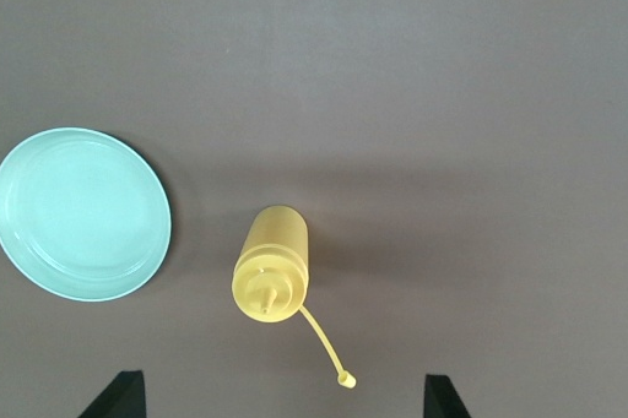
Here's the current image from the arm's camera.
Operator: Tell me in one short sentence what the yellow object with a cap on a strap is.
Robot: It is a squeeze bottle.
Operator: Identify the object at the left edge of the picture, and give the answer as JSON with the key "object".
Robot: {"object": "plate"}
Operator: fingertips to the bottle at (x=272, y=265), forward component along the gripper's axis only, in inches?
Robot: 8.8
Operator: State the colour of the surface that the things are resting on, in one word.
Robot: Grey
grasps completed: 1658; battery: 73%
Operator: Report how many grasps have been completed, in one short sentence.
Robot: 1658 grasps have been completed.
